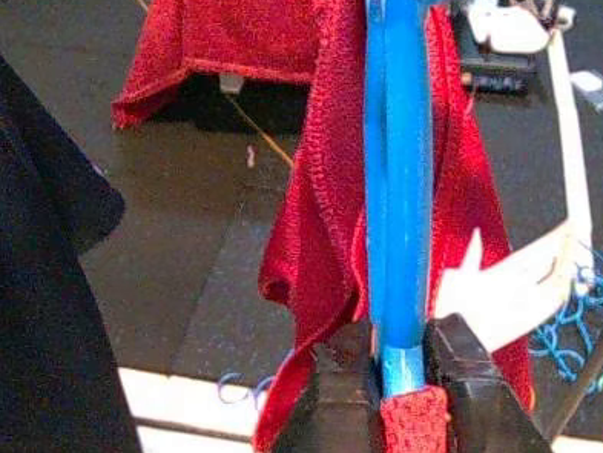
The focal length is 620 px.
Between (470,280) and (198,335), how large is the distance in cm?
92.4

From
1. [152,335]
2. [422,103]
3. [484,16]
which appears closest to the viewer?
[422,103]

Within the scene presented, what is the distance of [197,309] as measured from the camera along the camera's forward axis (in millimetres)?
1042

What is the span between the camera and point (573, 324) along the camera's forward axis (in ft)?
3.260

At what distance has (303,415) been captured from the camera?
7.4 cm

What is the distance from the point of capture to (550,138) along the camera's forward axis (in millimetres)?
1307

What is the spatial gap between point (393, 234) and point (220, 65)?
1.150 metres

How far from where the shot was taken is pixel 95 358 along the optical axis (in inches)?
17.68

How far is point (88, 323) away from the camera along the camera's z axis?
0.434 m

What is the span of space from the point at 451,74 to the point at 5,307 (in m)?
0.343

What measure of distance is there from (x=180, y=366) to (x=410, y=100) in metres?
0.937

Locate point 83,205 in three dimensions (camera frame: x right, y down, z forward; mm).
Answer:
(-141, -13, 412)

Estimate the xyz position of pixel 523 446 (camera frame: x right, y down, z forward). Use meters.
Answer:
(0.026, 0.026, 0.070)

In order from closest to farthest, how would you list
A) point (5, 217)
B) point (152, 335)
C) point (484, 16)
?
point (5, 217), point (152, 335), point (484, 16)

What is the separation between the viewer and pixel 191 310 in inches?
40.93

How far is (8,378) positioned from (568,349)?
84.3 centimetres

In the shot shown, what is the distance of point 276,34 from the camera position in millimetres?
1139

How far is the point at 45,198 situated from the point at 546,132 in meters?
1.177

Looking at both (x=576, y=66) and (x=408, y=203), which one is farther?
(x=576, y=66)

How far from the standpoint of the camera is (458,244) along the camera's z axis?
0.129 m

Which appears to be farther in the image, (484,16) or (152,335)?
(484,16)

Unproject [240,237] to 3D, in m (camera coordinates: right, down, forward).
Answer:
(-0.111, 0.021, 1.147)

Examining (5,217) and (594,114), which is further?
(594,114)
